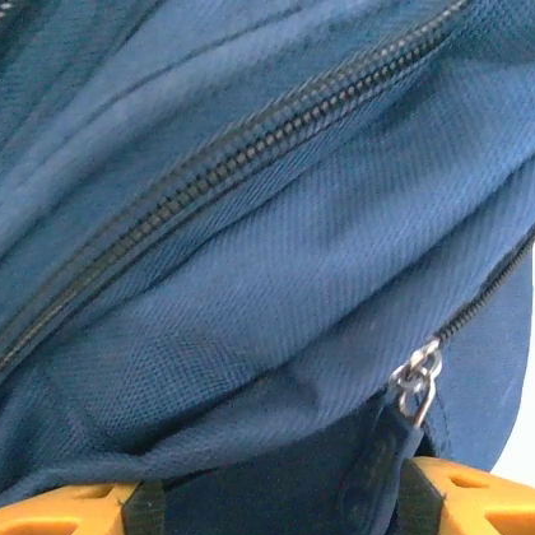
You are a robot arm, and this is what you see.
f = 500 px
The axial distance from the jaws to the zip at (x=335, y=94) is 0.3 inches.
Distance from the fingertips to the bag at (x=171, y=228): 2.1 inches.
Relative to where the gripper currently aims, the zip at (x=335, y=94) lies 0.3 inches to the right and 2.7 inches up.
